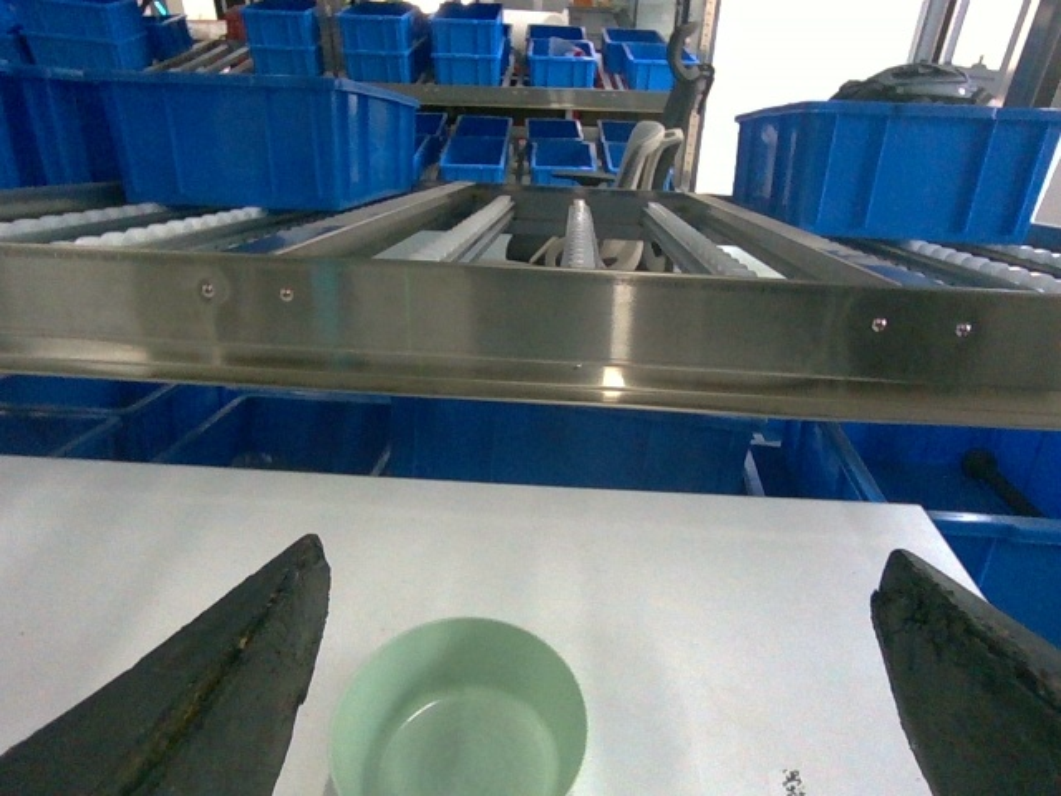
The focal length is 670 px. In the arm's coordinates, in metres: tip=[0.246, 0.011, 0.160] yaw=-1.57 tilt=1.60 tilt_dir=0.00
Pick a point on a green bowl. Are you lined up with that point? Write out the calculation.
Green bowl: at (461, 710)
Going straight down, the gripper lands: below the picture
Error right in the picture: about -0.051 m
Error up in the picture: about 0.164 m
Picture right, in the arm's axes = (cos(yaw), sin(yaw)) = (cos(-1.57), sin(-1.57)) = (0.001, -1.000)
Picture up, in the arm's axes = (-sin(yaw), cos(yaw)) = (1.000, 0.001)
Move = error right * picture right + error up * picture up = -0.051 * (0.001, -1.000) + 0.164 * (1.000, 0.001) = (0.164, 0.051) m
New position = tip + move = (0.246, 0.011) + (0.164, 0.051) = (0.410, 0.062) m
Length of the move = sqrt(0.164^2 + 0.051^2) = 0.172 m
Lined up (within 0.02 m)? 0.172 >= 0.02, so no
